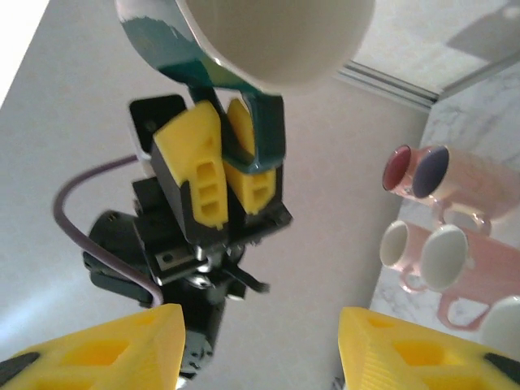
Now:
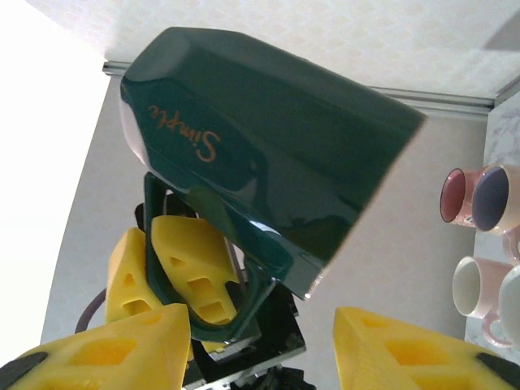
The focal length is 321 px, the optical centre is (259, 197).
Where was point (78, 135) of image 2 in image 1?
[13, 30]
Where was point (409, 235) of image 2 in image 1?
[347, 200]
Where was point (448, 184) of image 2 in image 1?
[395, 157]
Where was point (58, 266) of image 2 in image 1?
out of view
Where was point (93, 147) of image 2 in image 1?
[31, 50]
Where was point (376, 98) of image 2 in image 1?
moved
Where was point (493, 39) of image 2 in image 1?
[456, 37]
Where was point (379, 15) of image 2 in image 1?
out of view
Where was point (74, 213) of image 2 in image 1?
[0, 123]
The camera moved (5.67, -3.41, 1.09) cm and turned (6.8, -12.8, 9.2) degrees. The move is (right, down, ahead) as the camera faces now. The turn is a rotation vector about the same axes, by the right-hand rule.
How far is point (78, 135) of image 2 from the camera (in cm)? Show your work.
Match in image 1: (13, 30)
Lens distortion: small
Without the rotation = (13, 30) rotated by (-6.8, 12.8, -9.2) degrees = (103, 122)
Parallax in x = 103 - 78 = 25 px
Pixels from centre = 103 - 259 = -156 px
Depth = (focal length × move right - pixels from centre × move ahead) / parallax = (321 × 5.67 - (-156) × 1.09) / 25 = (1820.07 - (-170.04)) / 25 = 1990.11 / 25 = 79.6 cm
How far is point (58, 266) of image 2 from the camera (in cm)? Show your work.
Match in image 1: out of view, so can't triangulate
Estimated depth ≈ 79.2 cm
